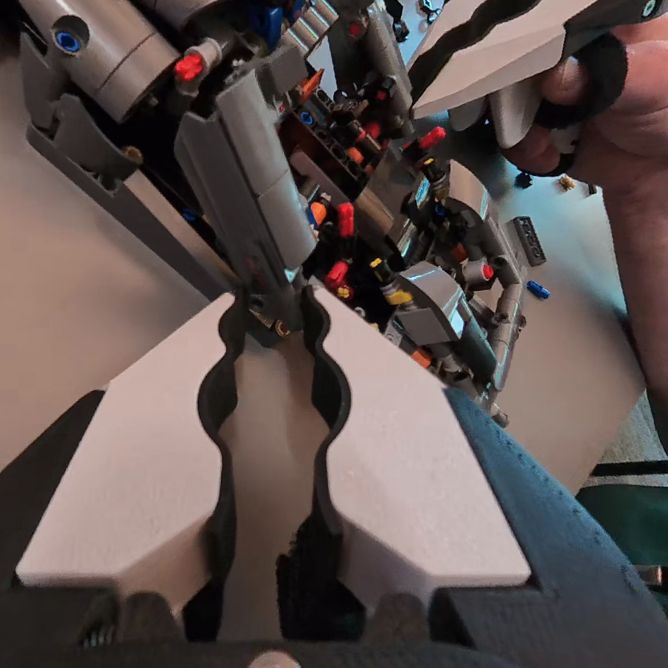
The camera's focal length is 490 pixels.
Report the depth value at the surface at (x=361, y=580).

Roughly 7.1 centimetres.

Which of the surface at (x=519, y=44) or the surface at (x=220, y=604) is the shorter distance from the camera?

Looks like the surface at (x=220, y=604).

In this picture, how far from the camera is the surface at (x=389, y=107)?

Approximately 18.9 centimetres.

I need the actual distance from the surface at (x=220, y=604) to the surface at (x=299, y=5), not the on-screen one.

Approximately 17.8 centimetres.

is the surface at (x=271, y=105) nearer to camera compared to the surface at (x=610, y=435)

yes

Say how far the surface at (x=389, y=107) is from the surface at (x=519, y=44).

Straight line: 6.7 centimetres.

